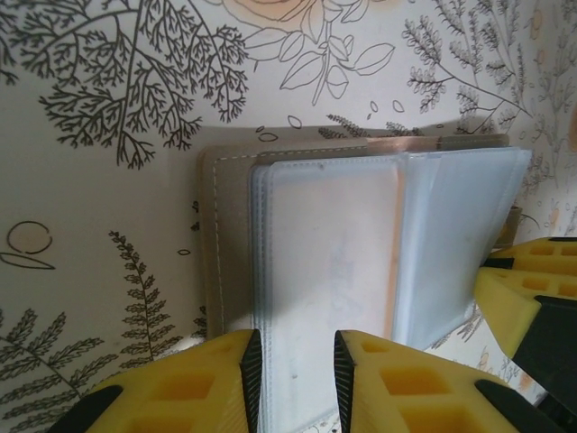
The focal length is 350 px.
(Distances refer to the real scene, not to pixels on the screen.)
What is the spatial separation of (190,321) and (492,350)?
0.737 feet

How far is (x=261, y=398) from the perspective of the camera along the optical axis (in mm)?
107

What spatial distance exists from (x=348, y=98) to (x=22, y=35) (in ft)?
0.280

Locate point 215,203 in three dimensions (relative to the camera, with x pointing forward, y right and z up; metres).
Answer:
(0.094, -0.020, 0.004)

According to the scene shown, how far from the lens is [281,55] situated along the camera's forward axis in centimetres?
9.8

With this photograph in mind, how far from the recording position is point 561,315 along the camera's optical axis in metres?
0.140

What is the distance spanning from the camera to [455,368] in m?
0.067

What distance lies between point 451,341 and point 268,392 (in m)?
0.132

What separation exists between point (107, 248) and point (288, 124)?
5.9cm

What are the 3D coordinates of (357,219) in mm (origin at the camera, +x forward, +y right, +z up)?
(114, 21, -1)

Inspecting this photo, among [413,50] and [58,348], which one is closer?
[58,348]

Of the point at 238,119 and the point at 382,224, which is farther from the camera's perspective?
the point at 382,224

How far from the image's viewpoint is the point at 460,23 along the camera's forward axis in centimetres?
14.2

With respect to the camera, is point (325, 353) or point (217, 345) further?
point (325, 353)

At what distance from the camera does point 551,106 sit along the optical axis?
0.688ft

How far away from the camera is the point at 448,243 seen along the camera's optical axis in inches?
5.92

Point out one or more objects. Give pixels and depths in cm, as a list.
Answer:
- card holder [226,244]: 9.7 cm
- pale credit card [329,244]: 10.9 cm

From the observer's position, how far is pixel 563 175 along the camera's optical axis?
0.802ft
